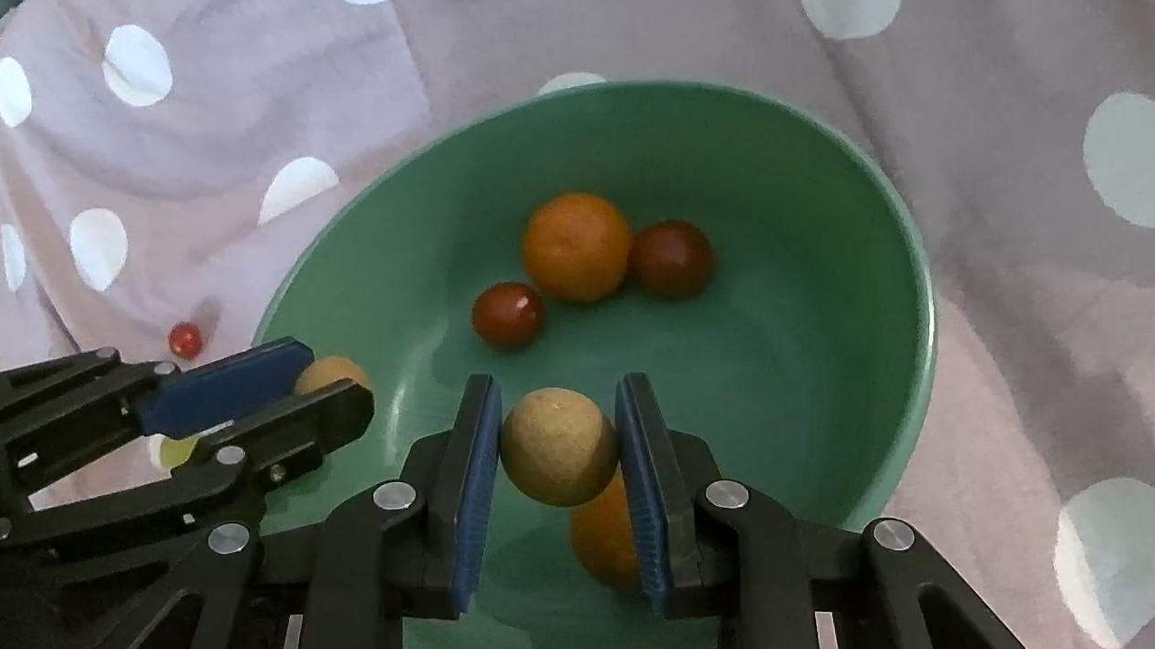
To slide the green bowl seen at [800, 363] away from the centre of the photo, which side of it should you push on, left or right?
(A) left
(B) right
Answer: A
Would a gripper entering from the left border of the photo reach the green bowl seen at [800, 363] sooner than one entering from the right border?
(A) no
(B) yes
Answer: A
